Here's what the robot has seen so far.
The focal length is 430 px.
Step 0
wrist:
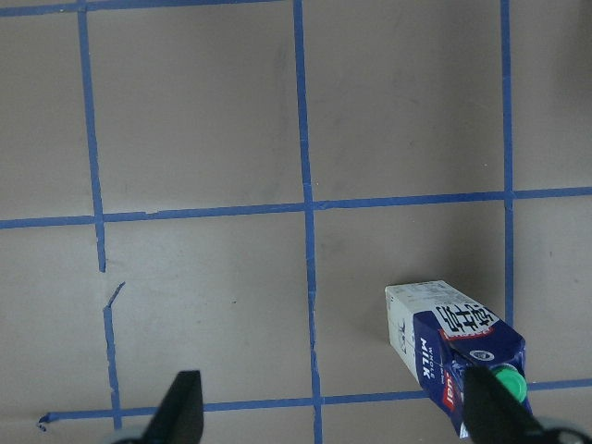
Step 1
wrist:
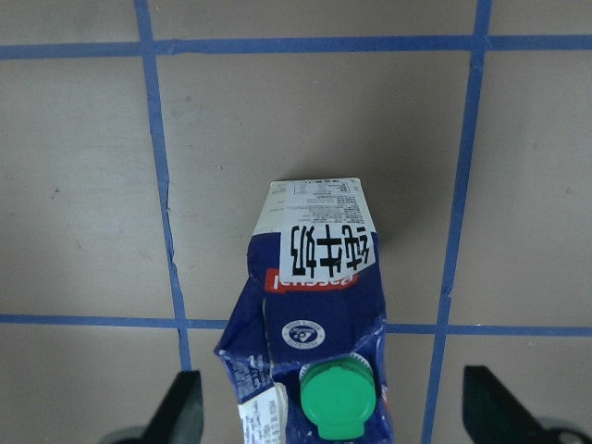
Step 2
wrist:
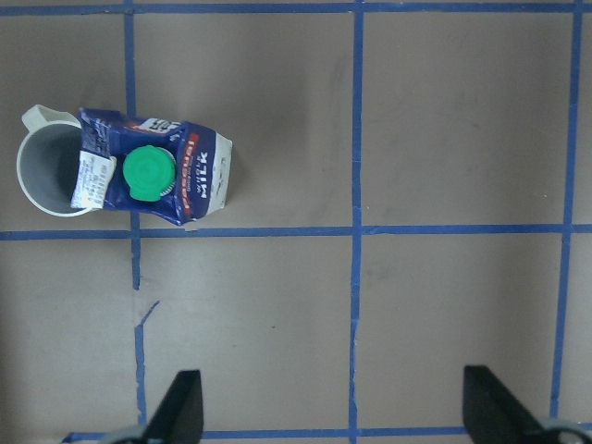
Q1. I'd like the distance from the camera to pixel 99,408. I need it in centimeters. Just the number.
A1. 49.5

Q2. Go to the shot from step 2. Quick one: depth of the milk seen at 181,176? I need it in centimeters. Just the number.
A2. 31.3

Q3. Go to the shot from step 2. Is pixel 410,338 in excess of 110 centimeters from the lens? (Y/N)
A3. N

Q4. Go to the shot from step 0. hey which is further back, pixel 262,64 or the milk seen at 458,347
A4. pixel 262,64

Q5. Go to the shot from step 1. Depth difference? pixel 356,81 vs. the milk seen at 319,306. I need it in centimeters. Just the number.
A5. 11.9

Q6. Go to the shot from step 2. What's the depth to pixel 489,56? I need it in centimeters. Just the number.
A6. 45.9

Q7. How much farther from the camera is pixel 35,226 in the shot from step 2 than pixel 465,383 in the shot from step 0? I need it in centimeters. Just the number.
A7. 32.8

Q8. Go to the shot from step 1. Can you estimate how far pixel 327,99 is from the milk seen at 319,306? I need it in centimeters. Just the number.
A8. 18.0

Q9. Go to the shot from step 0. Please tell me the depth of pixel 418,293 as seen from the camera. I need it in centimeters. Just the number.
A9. 46.0

